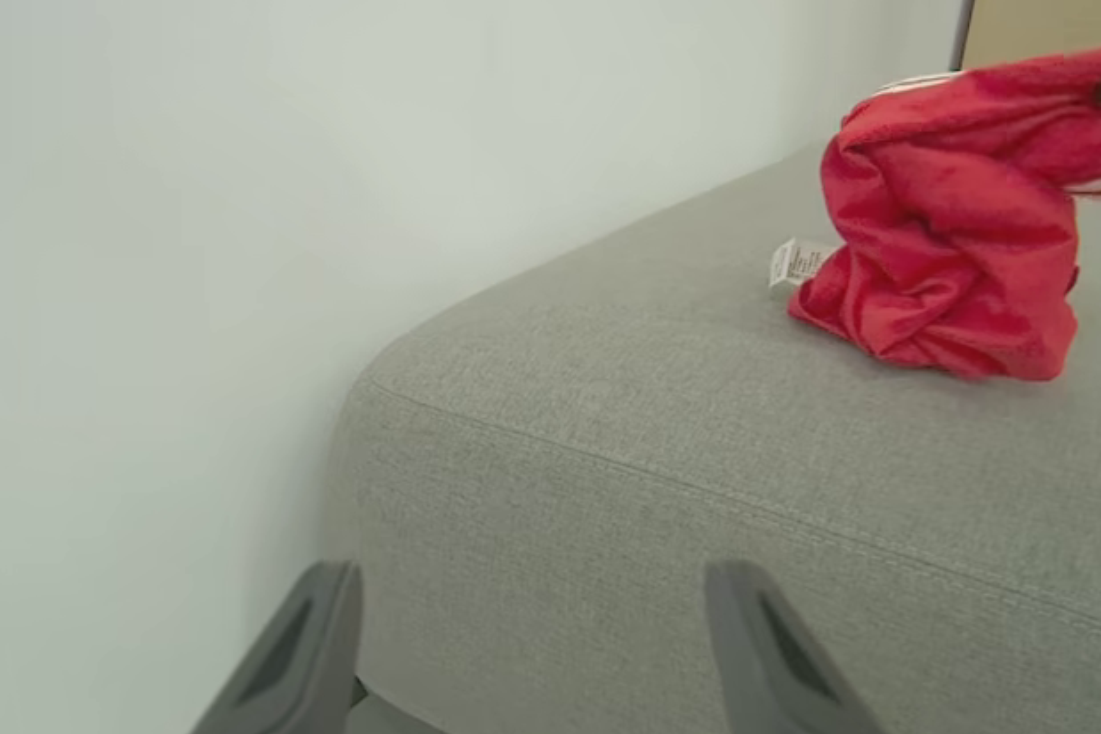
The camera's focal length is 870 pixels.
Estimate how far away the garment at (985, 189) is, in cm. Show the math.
True span ≈ 14.8 cm
Opposite edges: (900, 364), (1050, 57)
Span in pixels = sqrt((1050 - 900)^2 + (364 - 57)^2) = 342 px
Distance from the camera = focal length * true span / span in pixels = 870 * 14.8 / 342 = 37.6 cm
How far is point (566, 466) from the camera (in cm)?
44.8
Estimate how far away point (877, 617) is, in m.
0.37
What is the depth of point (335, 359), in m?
0.61
